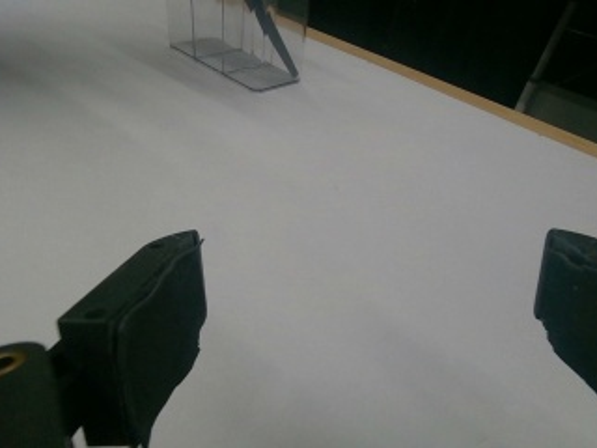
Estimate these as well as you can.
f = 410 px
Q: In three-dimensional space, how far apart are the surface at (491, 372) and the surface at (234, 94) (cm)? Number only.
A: 28.2
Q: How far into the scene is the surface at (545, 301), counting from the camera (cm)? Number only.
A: 8.4
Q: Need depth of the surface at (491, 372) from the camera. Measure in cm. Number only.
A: 16.8
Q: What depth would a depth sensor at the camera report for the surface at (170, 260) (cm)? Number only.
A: 8.3
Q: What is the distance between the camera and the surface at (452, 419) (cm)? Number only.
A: 15.0
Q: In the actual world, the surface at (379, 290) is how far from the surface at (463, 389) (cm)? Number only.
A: 5.8
